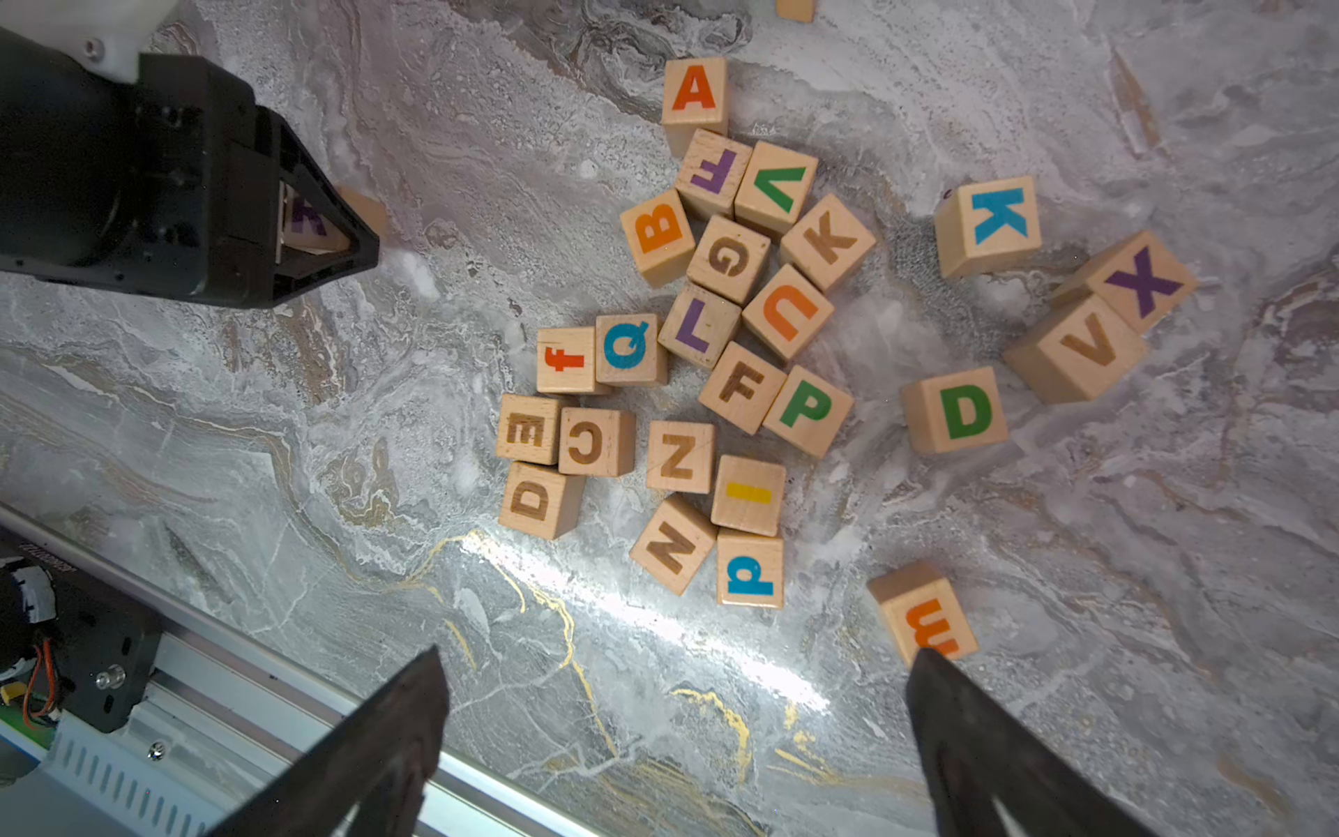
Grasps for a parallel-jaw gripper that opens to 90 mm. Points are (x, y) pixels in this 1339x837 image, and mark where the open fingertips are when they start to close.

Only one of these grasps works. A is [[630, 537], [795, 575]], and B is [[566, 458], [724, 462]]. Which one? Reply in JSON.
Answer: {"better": "A", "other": "finger_hits_object"}

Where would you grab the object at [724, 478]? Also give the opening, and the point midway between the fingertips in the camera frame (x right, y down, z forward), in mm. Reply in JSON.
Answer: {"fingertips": [[629, 530], [796, 554]], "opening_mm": 83, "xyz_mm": [21, 61, 234]}

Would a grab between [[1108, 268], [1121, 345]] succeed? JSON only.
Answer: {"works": false, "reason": "finger_hits_object"}

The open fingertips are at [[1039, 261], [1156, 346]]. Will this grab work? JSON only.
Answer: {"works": true}

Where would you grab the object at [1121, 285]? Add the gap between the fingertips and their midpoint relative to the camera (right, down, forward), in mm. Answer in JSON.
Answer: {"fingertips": [[1008, 291], [1140, 382]], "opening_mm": 65, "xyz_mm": [181, -31, 211]}

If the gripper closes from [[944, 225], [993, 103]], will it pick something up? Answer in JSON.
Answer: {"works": false, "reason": "finger_hits_object"}

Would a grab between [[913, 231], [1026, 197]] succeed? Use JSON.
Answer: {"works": true}

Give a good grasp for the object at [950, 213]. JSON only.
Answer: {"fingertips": [[899, 215], [1054, 250]]}

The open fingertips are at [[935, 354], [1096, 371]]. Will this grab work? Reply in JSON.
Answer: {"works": false, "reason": "slips"}

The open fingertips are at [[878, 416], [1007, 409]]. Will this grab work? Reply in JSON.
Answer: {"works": true}

